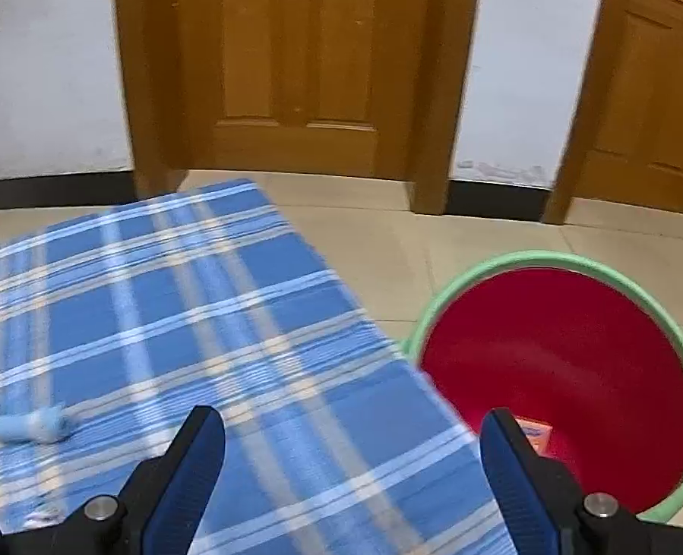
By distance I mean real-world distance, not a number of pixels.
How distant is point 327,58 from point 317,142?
0.290 meters

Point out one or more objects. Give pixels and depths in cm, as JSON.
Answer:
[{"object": "table", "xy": [242, 368], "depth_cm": 26.1}]

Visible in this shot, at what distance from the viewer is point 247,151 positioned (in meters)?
1.549

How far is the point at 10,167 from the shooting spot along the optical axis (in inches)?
51.52

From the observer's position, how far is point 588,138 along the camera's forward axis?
49.34 inches

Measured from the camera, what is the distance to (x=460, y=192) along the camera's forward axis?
4.588 feet

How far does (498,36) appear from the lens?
1081mm

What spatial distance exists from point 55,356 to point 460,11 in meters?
1.181

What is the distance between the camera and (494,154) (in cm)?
131.7

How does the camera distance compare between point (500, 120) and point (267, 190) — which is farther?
point (267, 190)

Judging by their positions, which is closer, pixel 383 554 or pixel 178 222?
pixel 383 554

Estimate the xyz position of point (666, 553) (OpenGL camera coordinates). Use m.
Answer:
(0.057, -0.049, -0.057)

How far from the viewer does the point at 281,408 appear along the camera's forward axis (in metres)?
0.241

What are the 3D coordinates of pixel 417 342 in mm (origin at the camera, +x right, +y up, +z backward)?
(53, -46, -323)

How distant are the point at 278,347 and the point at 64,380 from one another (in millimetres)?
136

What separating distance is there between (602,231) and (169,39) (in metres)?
1.564

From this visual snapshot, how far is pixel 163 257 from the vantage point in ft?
1.115

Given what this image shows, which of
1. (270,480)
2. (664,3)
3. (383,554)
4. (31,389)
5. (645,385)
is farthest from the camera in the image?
(664,3)
